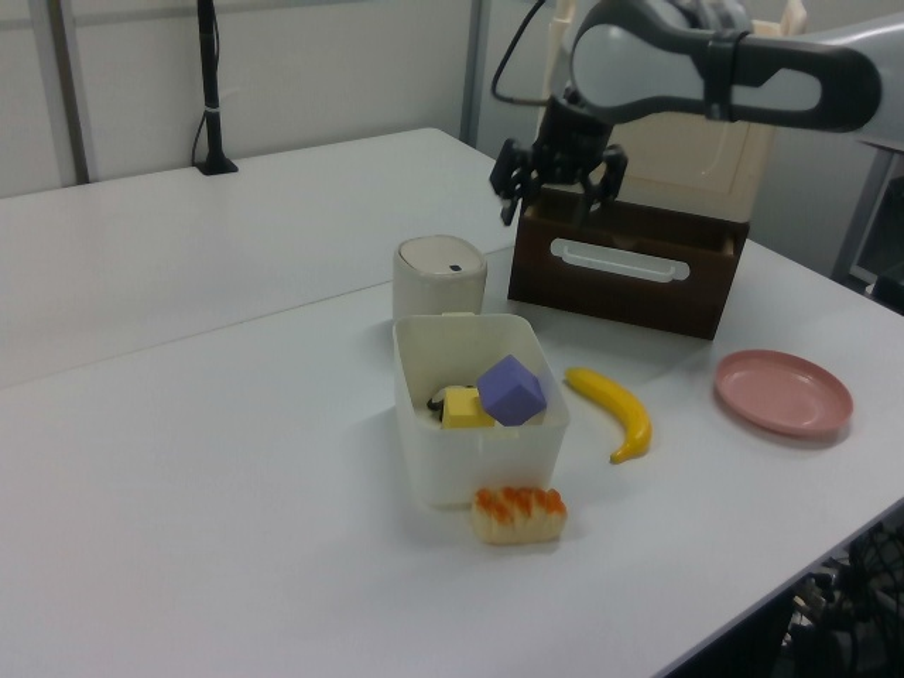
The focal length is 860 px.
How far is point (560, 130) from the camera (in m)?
0.89
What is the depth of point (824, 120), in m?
0.62
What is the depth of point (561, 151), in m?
0.91
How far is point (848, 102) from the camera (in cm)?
60.7
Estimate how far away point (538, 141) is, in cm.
92.5
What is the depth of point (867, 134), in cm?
62.6
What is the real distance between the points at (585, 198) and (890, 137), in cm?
41.3
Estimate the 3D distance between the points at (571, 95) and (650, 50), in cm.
17.5
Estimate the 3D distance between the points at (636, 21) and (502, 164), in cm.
27.3
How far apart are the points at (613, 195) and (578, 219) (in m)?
0.05
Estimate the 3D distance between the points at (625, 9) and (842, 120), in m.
0.20
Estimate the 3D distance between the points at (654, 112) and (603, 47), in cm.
6.7
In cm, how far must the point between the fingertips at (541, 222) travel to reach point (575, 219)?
4.4
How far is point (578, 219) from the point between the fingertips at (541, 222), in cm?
4.5
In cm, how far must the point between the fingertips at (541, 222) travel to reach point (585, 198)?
5.7
